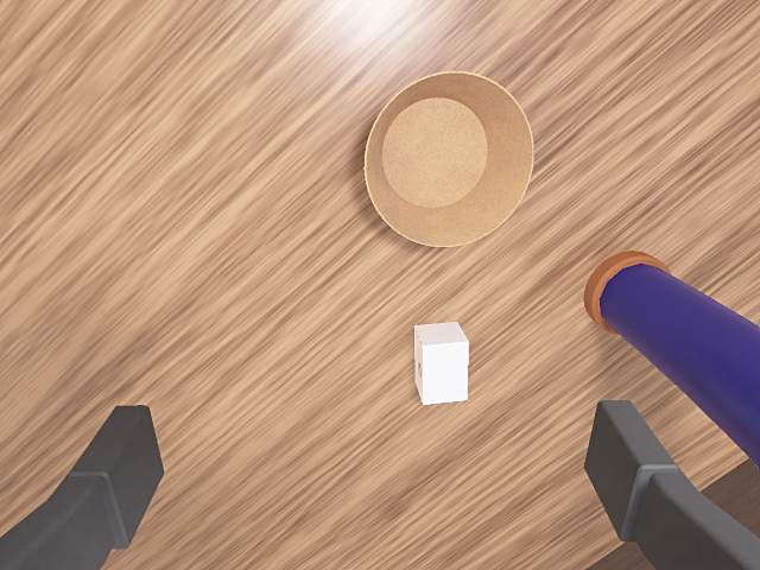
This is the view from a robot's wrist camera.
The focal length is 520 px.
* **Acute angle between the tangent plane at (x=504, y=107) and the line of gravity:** 20°
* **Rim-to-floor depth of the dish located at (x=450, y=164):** 5.6 centimetres
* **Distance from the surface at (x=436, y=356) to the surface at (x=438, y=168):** 18.1 centimetres
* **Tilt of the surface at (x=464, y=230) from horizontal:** 70°
